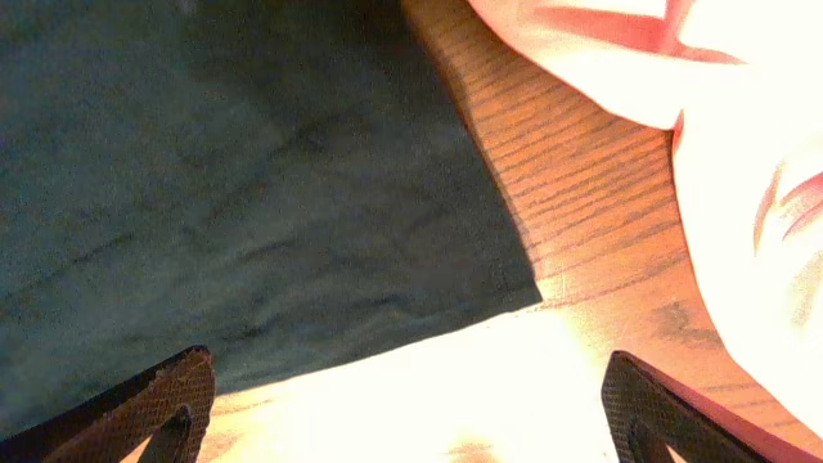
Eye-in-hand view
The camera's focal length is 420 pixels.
- side offset from the jaws to the dark garment near (255, 214) (centimeters; count right as positive): -6
- the dark garment near (255, 214) forward distance from tips along the approach axis (centimeters): 8
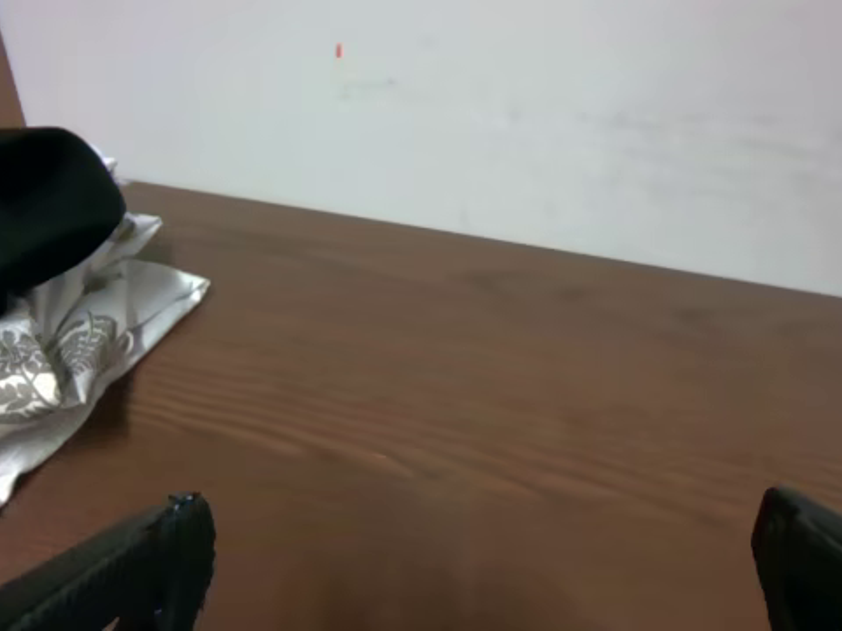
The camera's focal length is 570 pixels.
- side offset from the jaws to the dark garment near (16, 200) (centimeters; positive means right): -23
- the dark garment near (16, 200) forward distance from tips along the approach axis (centimeters): 21
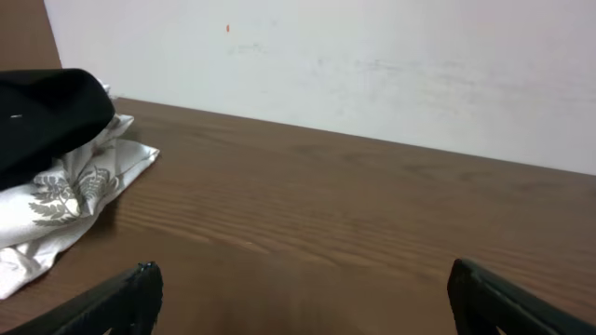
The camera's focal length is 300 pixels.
- side offset from the jaws to the dark garment near (57, 108) (centimeters; use signs: + is right): -23
- the dark garment near (57, 108) forward distance from tips along the approach axis (centimeters): 21
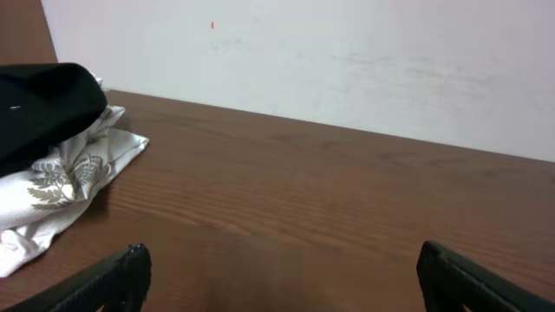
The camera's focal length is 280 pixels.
- side offset from the jaws to the dark garment near (53, 99) (centimeters; positive means right): -23
- the dark garment near (53, 99) forward distance from tips along the approach axis (centimeters): 21
